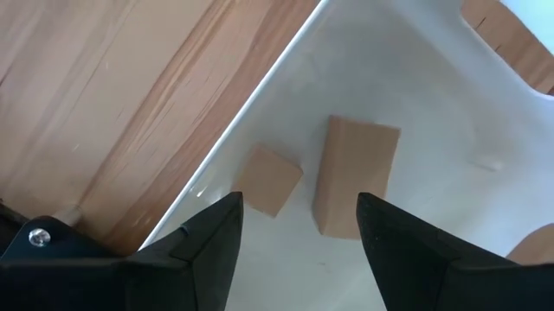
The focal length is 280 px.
Input: How far ahead of the fingertips, along the approach axis, is the plain wood block @ (360, 142)?
A) 1.5 inches
B) 0.4 inches
C) 0.8 inches
Output: A
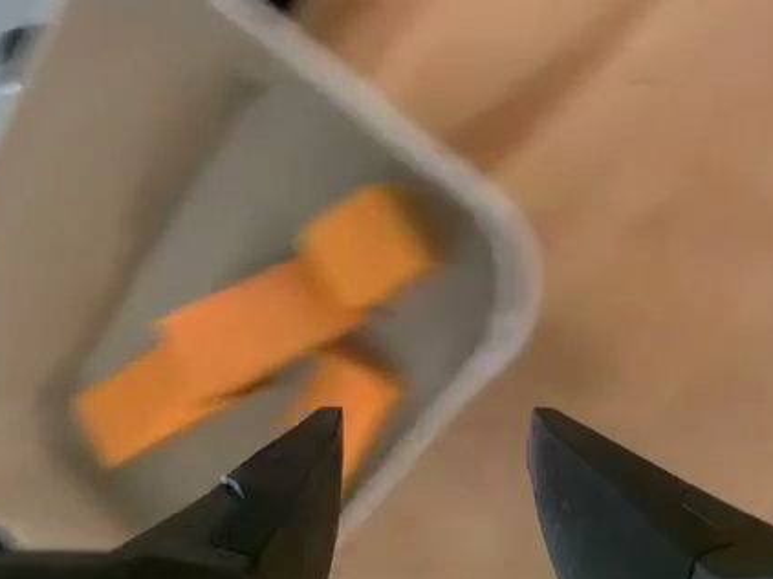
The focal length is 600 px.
Input: How far ahead of the fingertips, along the approach axis, is the orange block @ (363, 253)?
A) 10.5 inches
B) 3.1 inches
C) 19.4 inches
D) 5.7 inches
Output: B
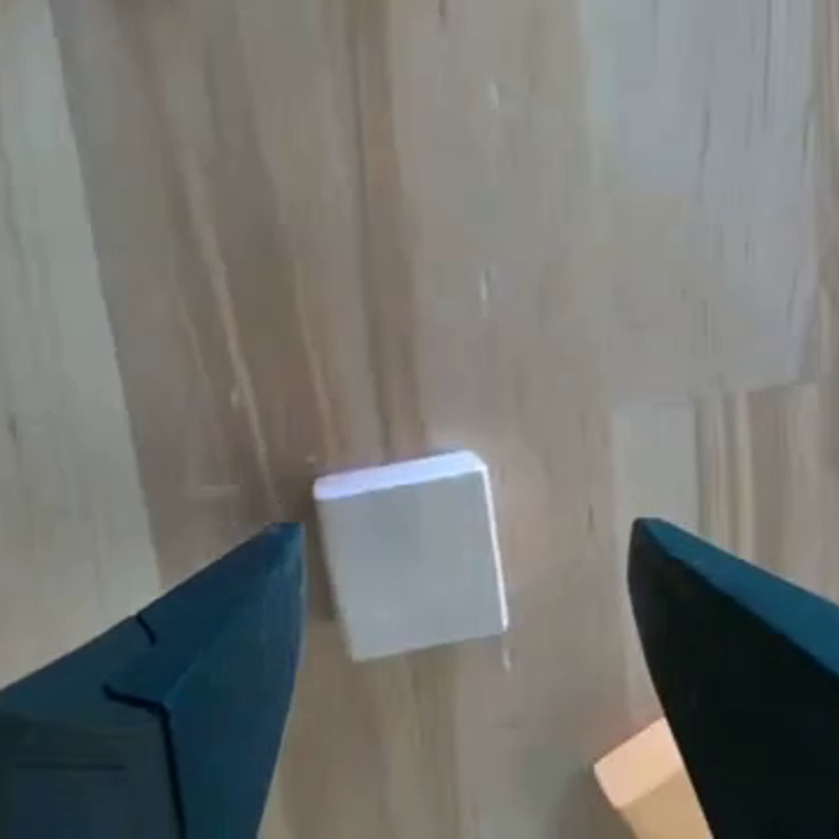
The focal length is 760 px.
Input: How far ahead of the fingertips, along the approach axis, is the plain wood cube @ (402, 511)?
A) 0.4 inches
B) 0.7 inches
C) 2.2 inches
D) 1.2 inches
Output: D
